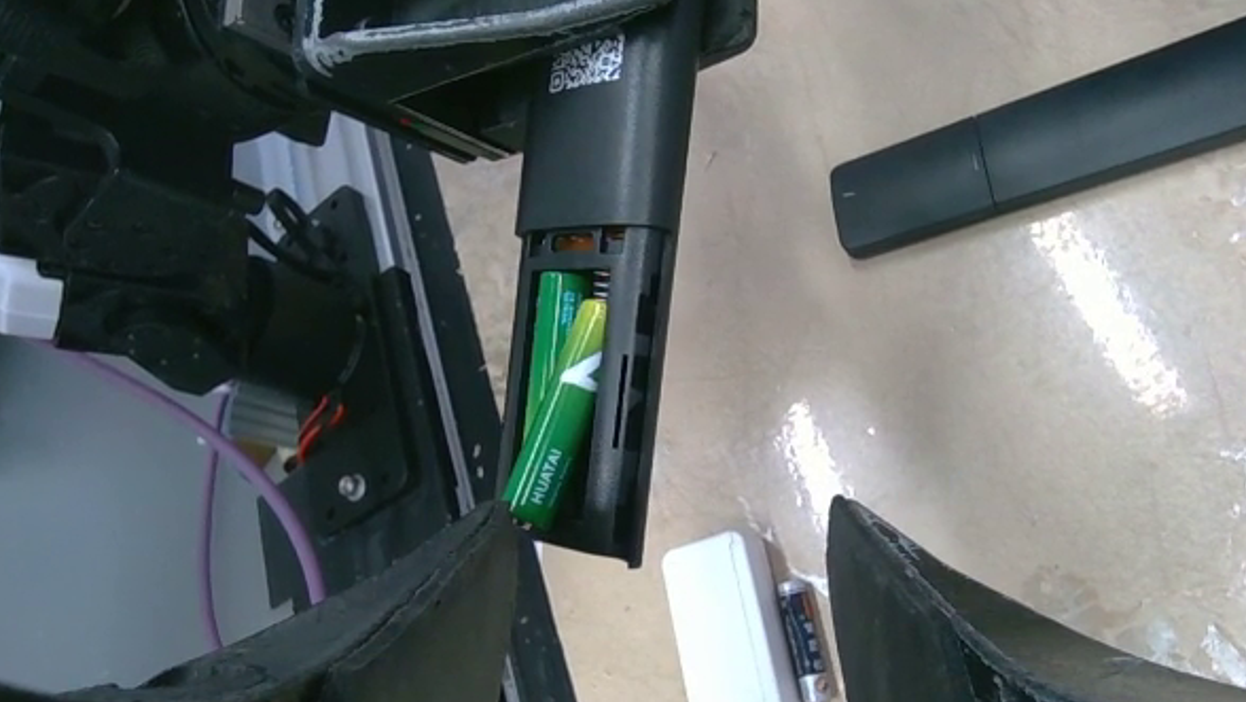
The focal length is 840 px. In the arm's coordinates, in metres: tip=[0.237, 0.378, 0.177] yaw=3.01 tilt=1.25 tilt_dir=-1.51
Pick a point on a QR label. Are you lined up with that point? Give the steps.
QR label: pixel (592, 62)
Going straight down, the gripper lands at: (907, 598)
Offset right in the picture ≈ -0.003 m
Offset up in the picture ≈ 0.081 m
Picture right, in the arm's axes = (cos(yaw), sin(yaw)) = (cos(3.01), sin(3.01)) = (-0.991, 0.131)
Picture up, in the arm's axes = (-sin(yaw), cos(yaw)) = (-0.131, -0.991)
Move = offset right * picture right + offset up * picture up = -0.003 * (-0.991, 0.131) + 0.081 * (-0.131, -0.991) = (-0.008, -0.081) m
New position = tip + move = (0.237, 0.378) + (-0.008, -0.081) = (0.229, 0.297) m
Length of the move = sqrt((-0.008)^2 + (-0.081)^2) = 0.081 m
Lined up (within 0.02 m)? 0.081 >= 0.02, so no
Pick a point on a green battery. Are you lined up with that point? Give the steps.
Green battery: pixel (560, 429)
Going straight down, the gripper lands at: (907, 598)
Offset right in the picture ≈ -0.016 m
Offset up in the picture ≈ 0.015 m
Picture right, in the arm's axes = (cos(yaw), sin(yaw)) = (cos(3.01), sin(3.01)) = (-0.991, 0.131)
Picture up, in the arm's axes = (-sin(yaw), cos(yaw)) = (-0.131, -0.991)
Move = offset right * picture right + offset up * picture up = -0.016 * (-0.991, 0.131) + 0.015 * (-0.131, -0.991) = (0.014, -0.017) m
New position = tip + move = (0.237, 0.378) + (0.014, -0.017) = (0.251, 0.361) m
Length of the move = sqrt(0.014^2 + (-0.017)^2) = 0.022 m
Lined up (within 0.02 m)? 0.022 >= 0.02, so no
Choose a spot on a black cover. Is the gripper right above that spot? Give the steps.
Black cover: pixel (1234, 83)
Going straight down, the gripper lands at: (907, 598)
Offset right in the picture ≈ 0.120 m
Offset up in the picture ≈ 0.148 m
Picture right, in the arm's axes = (cos(yaw), sin(yaw)) = (cos(3.01), sin(3.01)) = (-0.991, 0.131)
Picture up, in the arm's axes = (-sin(yaw), cos(yaw)) = (-0.131, -0.991)
Move = offset right * picture right + offset up * picture up = 0.120 * (-0.991, 0.131) + 0.148 * (-0.131, -0.991) = (-0.138, -0.131) m
New position = tip + move = (0.237, 0.378) + (-0.138, -0.131) = (0.099, 0.247) m
Length of the move = sqrt((-0.138)^2 + (-0.131)^2) = 0.190 m
Lined up (within 0.02 m)? 0.190 >= 0.02, so no
